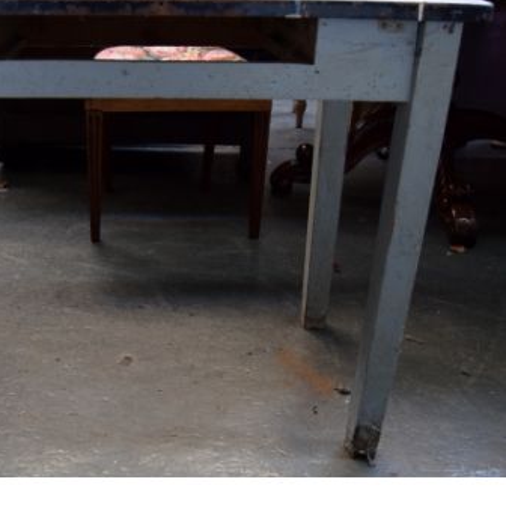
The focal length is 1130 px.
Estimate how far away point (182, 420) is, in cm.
187.6
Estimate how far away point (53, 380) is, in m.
1.996
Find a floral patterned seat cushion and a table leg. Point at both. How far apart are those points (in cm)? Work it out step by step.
Floral patterned seat cushion: at (169, 53), depth ≈ 273.3 cm
Table leg: at (402, 231), depth ≈ 161.3 cm
Gap across the image ≈ 52.3 cm
Depth gap = 273.3 − 161.3 = 112.0 cm
Straight-line distance = √(gap across the image² + depth gap²) = √(52.3² + 112.0²) = 123.6 cm
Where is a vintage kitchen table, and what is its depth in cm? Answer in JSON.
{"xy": [151, 9], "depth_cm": 144.4}
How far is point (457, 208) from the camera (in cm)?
278.2
